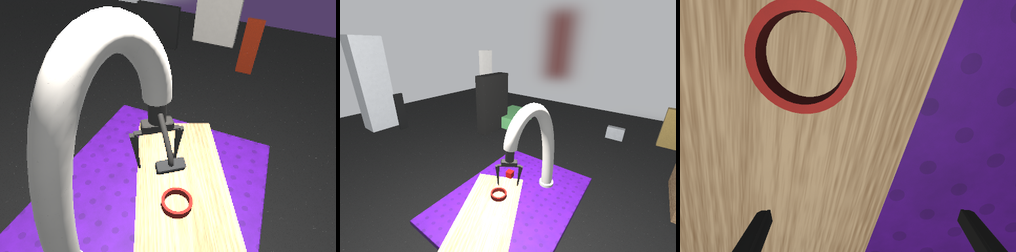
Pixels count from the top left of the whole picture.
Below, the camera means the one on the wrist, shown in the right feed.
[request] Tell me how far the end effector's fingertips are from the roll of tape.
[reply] roughly 15.2cm
